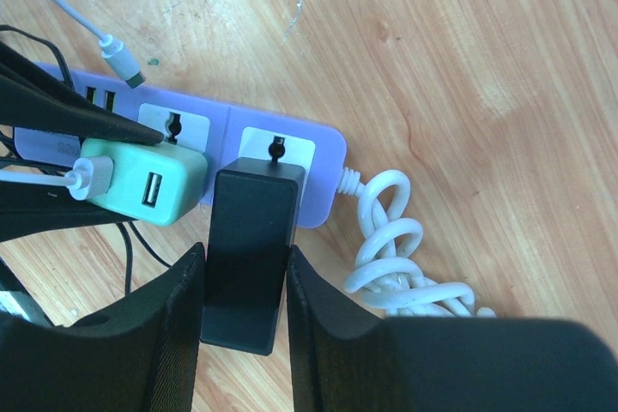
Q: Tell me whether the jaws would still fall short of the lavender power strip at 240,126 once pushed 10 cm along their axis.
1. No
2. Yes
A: 1
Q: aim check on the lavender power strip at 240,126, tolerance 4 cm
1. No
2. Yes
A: 2
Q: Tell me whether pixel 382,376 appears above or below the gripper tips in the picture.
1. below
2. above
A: 1
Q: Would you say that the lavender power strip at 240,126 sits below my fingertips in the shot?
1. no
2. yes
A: 1
